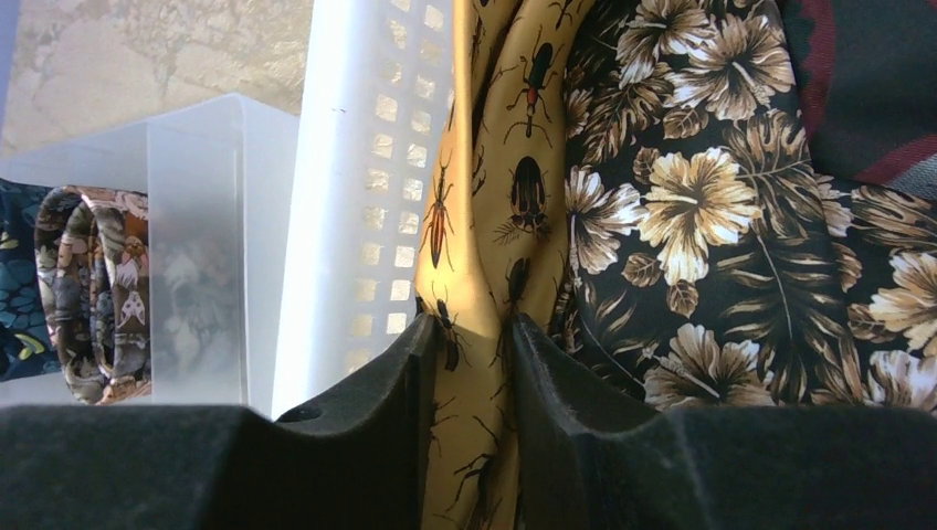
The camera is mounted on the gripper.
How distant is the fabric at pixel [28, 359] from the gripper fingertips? From the fingertips, the distance to the fabric at pixel [28, 359] comes to 0.28 m.
